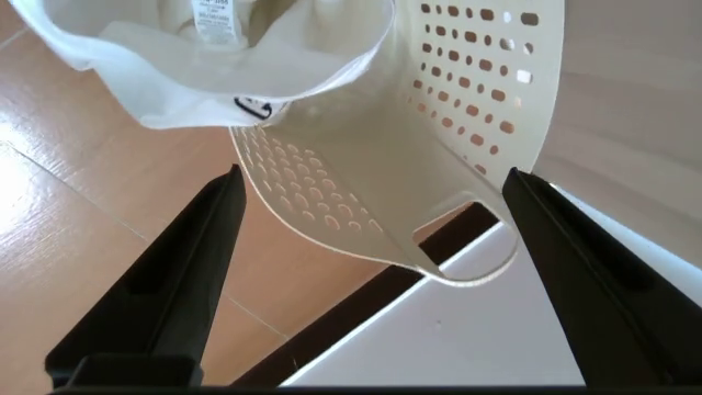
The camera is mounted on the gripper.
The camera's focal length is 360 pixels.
What is the true 3D distance from the point at 626,20 to the point at 621,135 in metres? Format: JSON

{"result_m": 0.220}

Is the point at 385,254 nearer to the point the photo was taken from than the point at 621,135? Format: JSON

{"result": true}

Is it the point at 422,315 or the point at 21,278 that's closer to the camera? Format: JSON

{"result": "point at 21,278"}

Which object has the greater depth, the point at 626,20 or the point at 619,166? Format: JSON

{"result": "point at 619,166"}

The point at 21,278 from the point at 619,166, distance in metres? Format: JSON

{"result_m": 1.116}

